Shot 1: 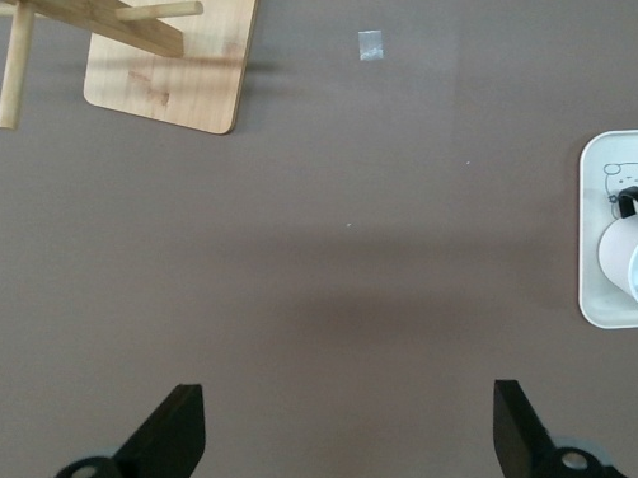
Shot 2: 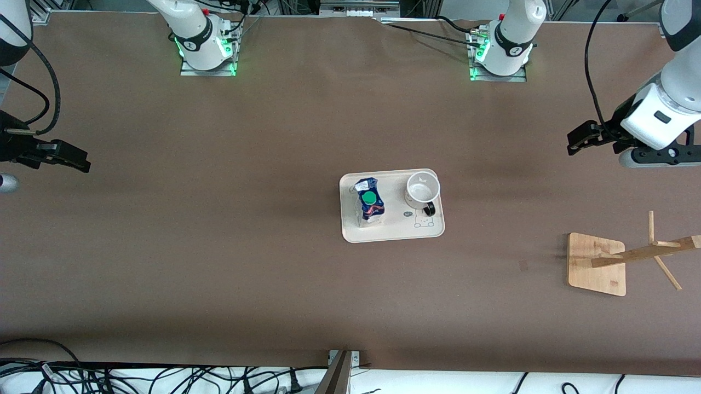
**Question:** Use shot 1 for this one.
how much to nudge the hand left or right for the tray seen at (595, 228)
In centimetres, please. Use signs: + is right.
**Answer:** 24.2

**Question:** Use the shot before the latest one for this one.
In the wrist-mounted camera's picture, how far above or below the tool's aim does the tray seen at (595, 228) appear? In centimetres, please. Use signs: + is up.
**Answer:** 0.7

